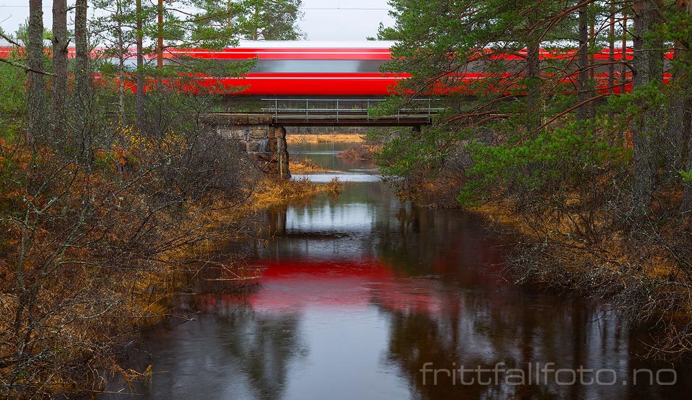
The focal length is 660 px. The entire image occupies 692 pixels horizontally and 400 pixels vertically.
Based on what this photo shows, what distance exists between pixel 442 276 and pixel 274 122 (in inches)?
581

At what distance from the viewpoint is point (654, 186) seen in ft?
33.1

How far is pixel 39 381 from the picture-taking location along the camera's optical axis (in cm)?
547

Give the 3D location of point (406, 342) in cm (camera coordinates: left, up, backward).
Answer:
(-71, -167, -778)

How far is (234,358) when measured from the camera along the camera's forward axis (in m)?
7.24

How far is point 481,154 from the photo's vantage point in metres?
10.5

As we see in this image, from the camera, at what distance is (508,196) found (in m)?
17.4

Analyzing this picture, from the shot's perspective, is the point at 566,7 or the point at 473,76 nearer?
the point at 566,7

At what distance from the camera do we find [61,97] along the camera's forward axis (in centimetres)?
1254

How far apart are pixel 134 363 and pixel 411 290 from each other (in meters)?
4.68

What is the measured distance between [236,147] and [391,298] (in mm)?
12004

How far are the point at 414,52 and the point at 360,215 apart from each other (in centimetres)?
576

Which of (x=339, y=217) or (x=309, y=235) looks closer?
(x=309, y=235)

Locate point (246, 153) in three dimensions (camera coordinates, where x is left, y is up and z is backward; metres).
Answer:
(3.68, 1.72, -24.45)

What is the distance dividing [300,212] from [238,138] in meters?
5.14

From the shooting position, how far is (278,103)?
28.1 metres

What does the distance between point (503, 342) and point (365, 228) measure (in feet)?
30.9

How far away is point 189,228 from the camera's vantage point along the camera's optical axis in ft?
38.6

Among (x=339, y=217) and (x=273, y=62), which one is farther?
(x=273, y=62)

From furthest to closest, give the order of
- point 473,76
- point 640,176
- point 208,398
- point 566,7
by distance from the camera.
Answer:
point 473,76
point 566,7
point 640,176
point 208,398

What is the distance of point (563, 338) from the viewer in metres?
7.97

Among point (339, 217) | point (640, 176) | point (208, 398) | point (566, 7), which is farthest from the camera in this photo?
point (339, 217)

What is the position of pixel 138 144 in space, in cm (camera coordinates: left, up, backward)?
(433, 117, -1386)
